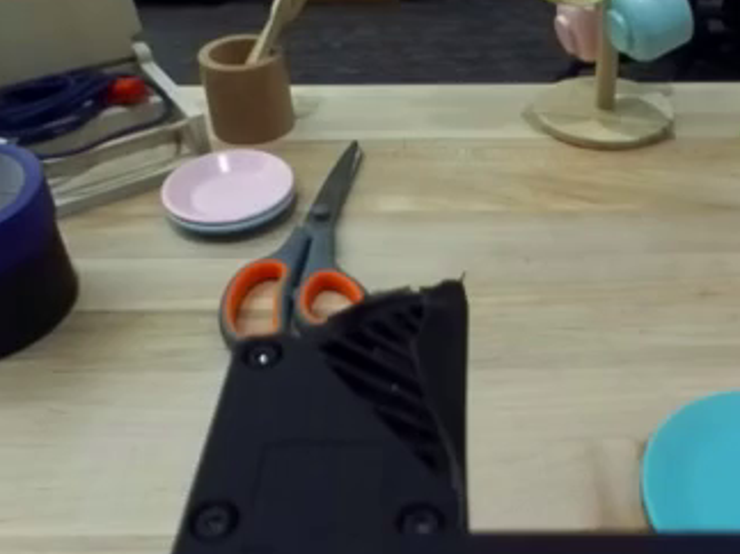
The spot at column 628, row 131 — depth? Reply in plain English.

0.559 meters, roughly.

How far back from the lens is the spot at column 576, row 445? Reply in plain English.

I'd say 0.367 meters.

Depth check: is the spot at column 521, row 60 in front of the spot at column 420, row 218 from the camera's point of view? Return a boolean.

False

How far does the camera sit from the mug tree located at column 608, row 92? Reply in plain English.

0.576 meters.

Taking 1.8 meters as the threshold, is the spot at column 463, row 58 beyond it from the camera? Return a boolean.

True

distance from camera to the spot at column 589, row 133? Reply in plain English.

About 0.563 meters from the camera.

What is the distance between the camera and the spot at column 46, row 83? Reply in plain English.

Its depth is about 0.583 meters.

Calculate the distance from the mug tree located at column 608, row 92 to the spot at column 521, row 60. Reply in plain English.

Around 2.207 meters, point to point.

